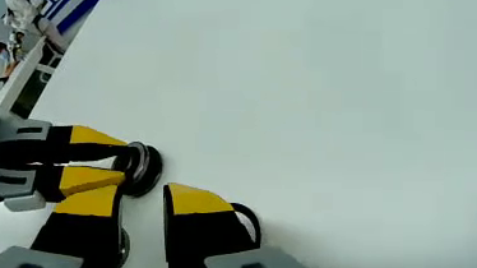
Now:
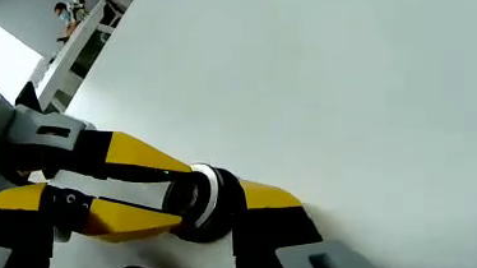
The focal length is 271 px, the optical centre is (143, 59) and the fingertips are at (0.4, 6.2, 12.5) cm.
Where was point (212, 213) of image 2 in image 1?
[144, 173]
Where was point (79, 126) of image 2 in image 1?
[48, 125]
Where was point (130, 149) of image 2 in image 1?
[86, 134]
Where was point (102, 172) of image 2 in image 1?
[68, 156]
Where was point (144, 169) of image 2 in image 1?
[96, 145]
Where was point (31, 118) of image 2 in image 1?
[11, 122]
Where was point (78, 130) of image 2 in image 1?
[48, 127]
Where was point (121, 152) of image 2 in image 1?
[79, 136]
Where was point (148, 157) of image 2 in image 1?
[98, 138]
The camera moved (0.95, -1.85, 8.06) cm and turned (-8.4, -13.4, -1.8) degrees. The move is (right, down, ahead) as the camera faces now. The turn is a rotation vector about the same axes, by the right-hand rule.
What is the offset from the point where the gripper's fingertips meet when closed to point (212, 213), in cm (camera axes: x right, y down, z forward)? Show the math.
Same point in image 1: (144, 173)
Lens distortion: too large to triangulate
Depth ≈ 10.8 cm
Right of the camera ≈ 3.2 cm
Down from the camera ≈ 7.1 cm
Offset = (right, down, depth) − fingertips = (3.2, 7.1, 10.8) − (0.4, 6.2, 12.5) = (2.8, 0.9, -1.7) cm
Would closing now pinch that exact spot? maybe
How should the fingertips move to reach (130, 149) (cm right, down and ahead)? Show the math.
Same point in image 1: (86, 134)
Lens distortion: small
With the camera's turn undone = (86, 134) rotated by (8.4, 13.4, 1.8) degrees = (149, 91)
Disparity in y = 91 − 149 = -58 px
Pixels from centre = 91 − 59 = 32 px
Depth = (focal length × move down − pixels from centre × move ahead) ÷ disparity = (271 × (-1.85) − 32 × 8.06) ÷ (-58) = (-501.35 − 257.92) ÷ (-58) = -759.27 ÷ (-58) = 13.1 cm
Right of the camera ≈ -0.6 cm
Down from the camera ≈ 4.5 cm
Offset = (right, down, depth) − fingertips = (-0.6, 4.5, 13.1) − (0.4, 6.2, 12.5) = (-1.0, -1.7, 0.6) cm
Would closing now pinch that exact spot? maybe
